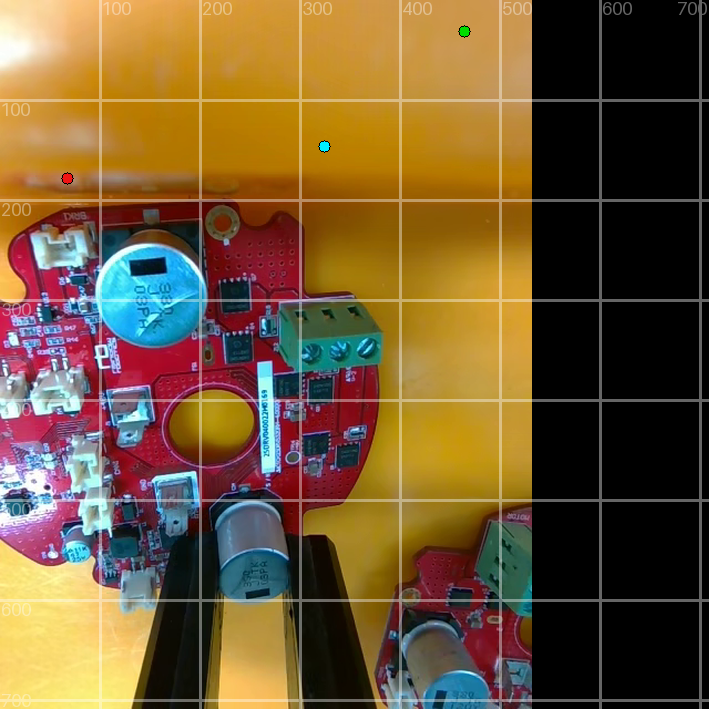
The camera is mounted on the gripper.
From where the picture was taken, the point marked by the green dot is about 2.9 inches away.
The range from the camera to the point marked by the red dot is 3.2 inches.
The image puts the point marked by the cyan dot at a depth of 3.2 inches.
